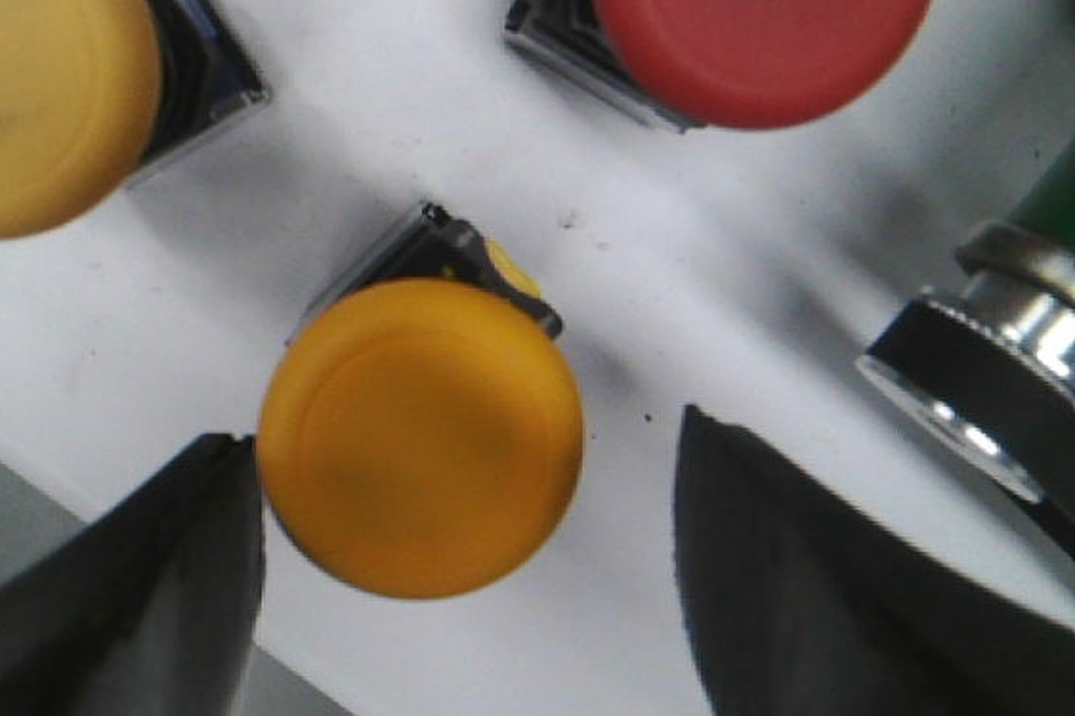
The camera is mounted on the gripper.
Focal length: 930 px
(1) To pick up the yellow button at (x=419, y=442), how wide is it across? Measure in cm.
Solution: Just about 3.8 cm.
